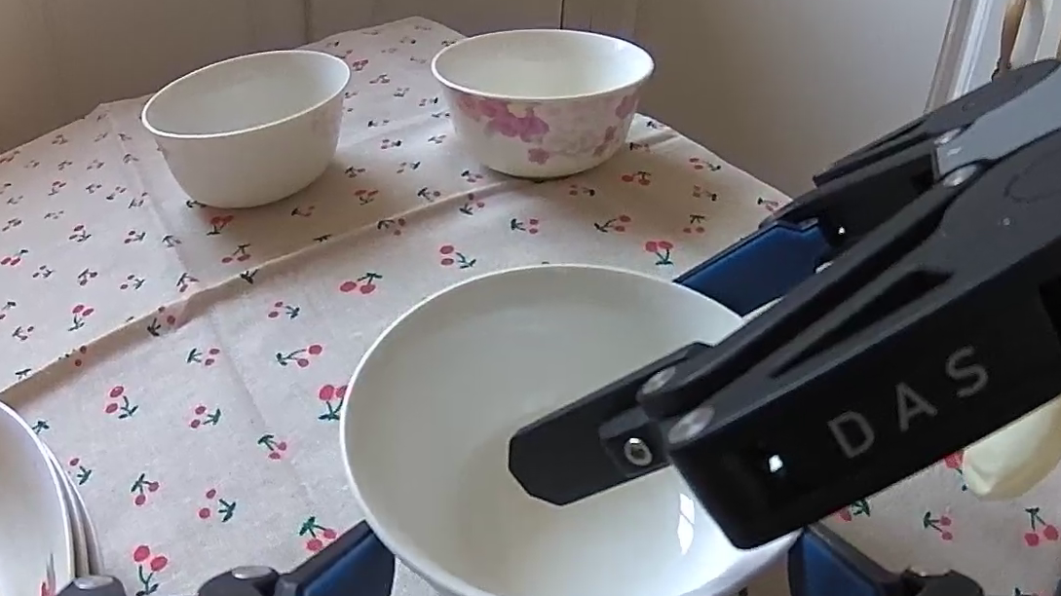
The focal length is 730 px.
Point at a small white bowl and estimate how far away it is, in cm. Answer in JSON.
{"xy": [540, 102], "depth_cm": 29.6}
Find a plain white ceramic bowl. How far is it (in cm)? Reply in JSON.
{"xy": [604, 573], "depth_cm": 17.3}
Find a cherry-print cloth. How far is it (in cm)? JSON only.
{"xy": [176, 344], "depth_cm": 24.5}
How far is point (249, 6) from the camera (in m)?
0.65
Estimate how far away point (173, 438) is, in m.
0.21
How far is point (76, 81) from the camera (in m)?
0.55
